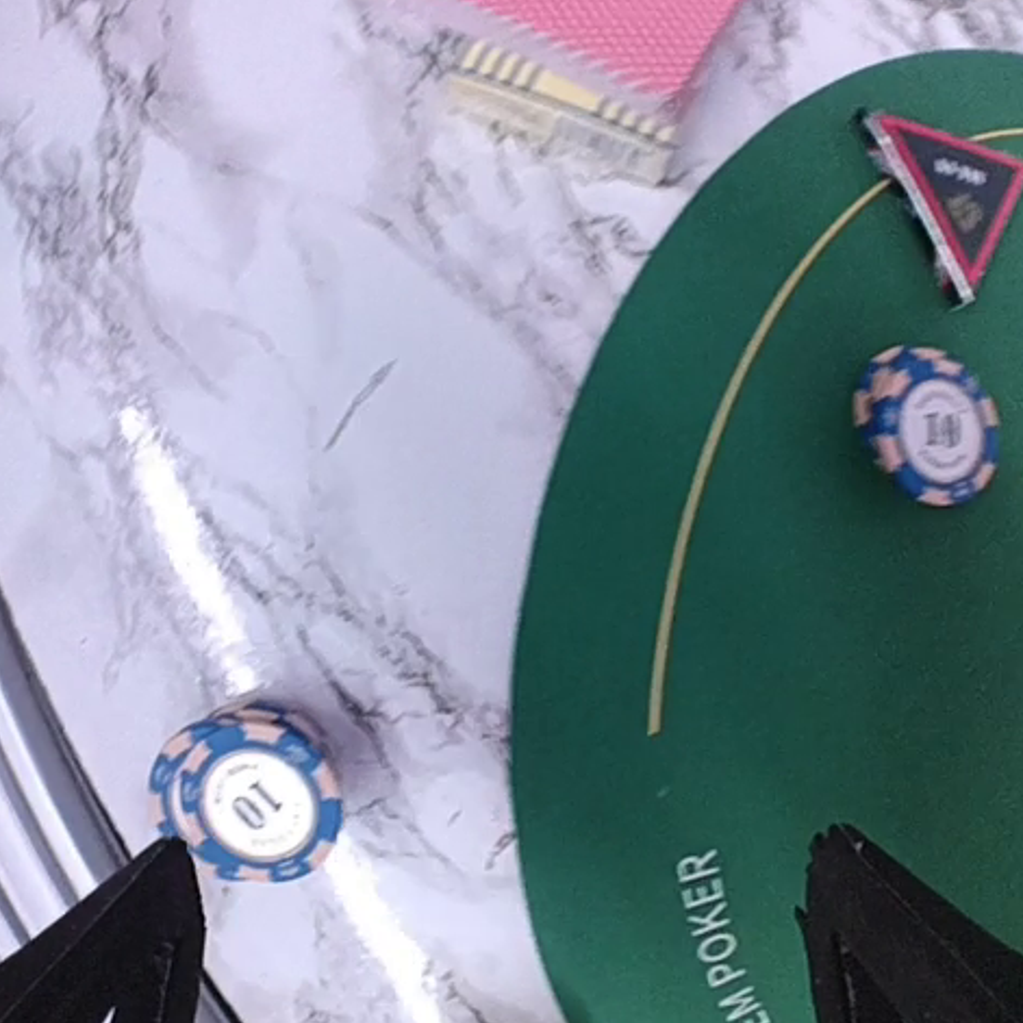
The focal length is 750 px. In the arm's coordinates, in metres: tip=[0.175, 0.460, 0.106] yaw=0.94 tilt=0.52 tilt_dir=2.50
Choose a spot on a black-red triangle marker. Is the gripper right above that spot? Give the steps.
Black-red triangle marker: at (963, 187)
Going straight down, the gripper lands at: (500, 734)
Gap right in the picture ≈ 0.145 m
Gap up in the picture ≈ 0.157 m
Picture right, in the arm's axes = (cos(yaw), sin(yaw)) = (cos(0.94), sin(0.94)) = (0.590, 0.808)
Picture up, in the arm's axes = (-sin(yaw), cos(yaw)) = (-0.808, 0.590)
Move = gap right × picture right + gap up × picture up = 0.145 × (0.590, 0.808) + 0.157 × (-0.808, 0.590) = (-0.041, 0.210) m
New position = tip + move = (0.175, 0.460) + (-0.041, 0.210) = (0.134, 0.670) m
Distance to move = √((-0.041)² + 0.210²) = 0.214 m
Lined up (within 0.02 m)? 0.214 ≥ 0.02, so no
